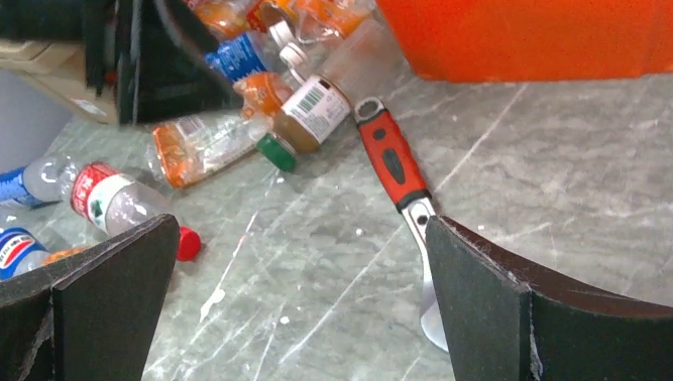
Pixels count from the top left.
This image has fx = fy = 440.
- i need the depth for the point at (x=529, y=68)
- 35.9 cm.
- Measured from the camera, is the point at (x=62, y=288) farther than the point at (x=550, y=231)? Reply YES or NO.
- NO.
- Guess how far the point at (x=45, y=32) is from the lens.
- 24.4 cm.
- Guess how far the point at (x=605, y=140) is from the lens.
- 32.3 cm.
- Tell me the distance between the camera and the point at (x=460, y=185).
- 35.5 cm.
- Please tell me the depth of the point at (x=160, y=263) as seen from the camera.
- 13.4 cm.
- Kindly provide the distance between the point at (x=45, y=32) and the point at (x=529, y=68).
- 34.8 cm.
